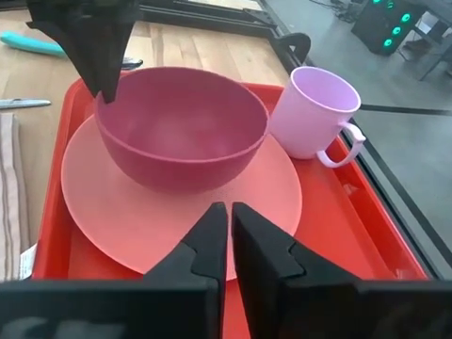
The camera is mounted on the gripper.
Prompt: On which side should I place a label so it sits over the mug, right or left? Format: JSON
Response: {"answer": "right"}

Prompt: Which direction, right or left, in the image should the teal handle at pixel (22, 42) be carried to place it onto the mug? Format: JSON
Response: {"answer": "right"}

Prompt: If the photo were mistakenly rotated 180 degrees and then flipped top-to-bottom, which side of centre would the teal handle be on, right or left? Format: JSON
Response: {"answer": "right"}

